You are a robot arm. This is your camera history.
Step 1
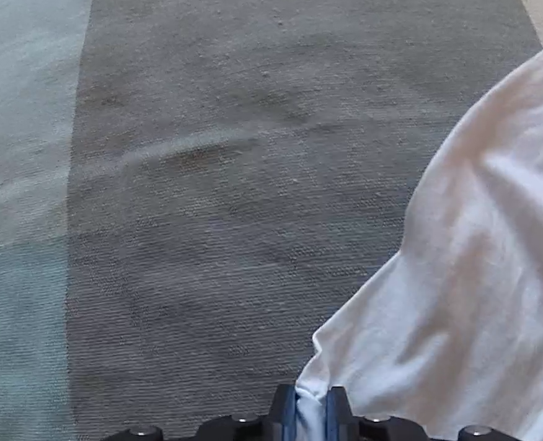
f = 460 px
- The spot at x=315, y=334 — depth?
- 164mm
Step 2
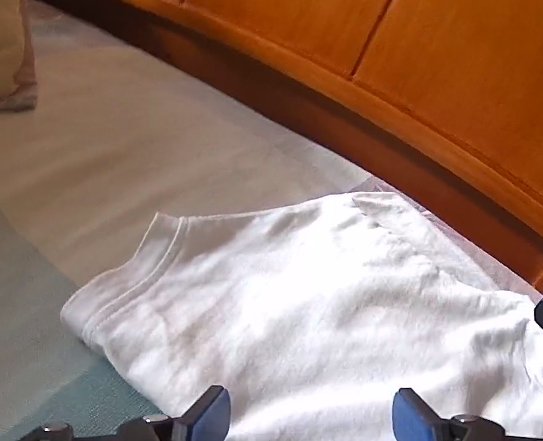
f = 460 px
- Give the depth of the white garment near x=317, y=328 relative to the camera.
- 225mm
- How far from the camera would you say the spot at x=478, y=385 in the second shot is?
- 219mm
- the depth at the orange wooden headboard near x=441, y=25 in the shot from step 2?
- 413mm
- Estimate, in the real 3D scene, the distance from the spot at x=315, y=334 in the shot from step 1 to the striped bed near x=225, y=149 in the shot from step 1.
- 89mm
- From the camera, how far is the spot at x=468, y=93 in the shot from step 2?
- 415mm
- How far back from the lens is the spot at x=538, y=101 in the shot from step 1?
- 177mm
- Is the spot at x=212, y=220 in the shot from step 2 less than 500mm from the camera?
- Yes
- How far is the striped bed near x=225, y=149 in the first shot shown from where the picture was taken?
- 200mm
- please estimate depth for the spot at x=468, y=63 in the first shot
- 196mm
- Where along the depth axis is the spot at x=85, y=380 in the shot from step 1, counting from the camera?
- 181mm
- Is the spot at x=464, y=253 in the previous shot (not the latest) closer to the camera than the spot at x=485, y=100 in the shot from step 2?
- Yes
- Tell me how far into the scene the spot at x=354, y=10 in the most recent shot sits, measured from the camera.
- 454mm
